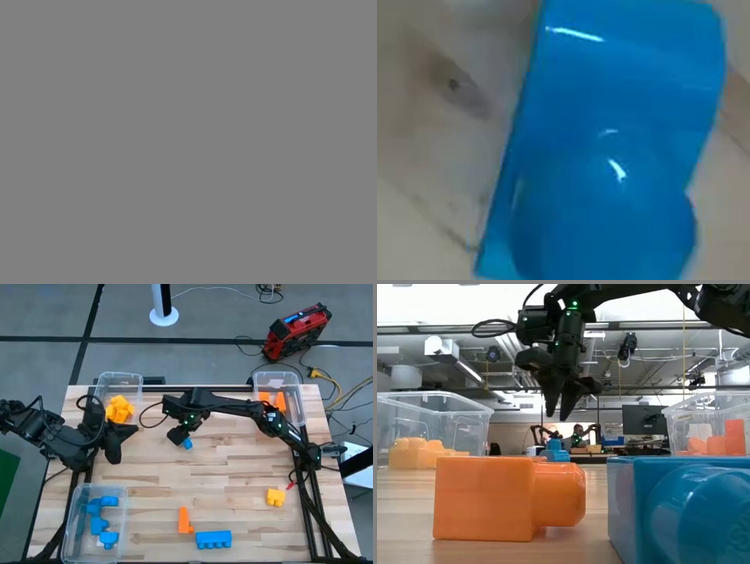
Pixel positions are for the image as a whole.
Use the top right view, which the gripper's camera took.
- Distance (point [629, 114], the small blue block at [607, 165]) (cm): 1.5
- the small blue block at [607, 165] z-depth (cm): 9.2
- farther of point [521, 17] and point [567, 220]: point [521, 17]
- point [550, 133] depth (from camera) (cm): 10.4
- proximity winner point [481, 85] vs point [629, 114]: point [629, 114]
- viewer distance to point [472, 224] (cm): 15.7
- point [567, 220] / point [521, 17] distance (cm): 6.2
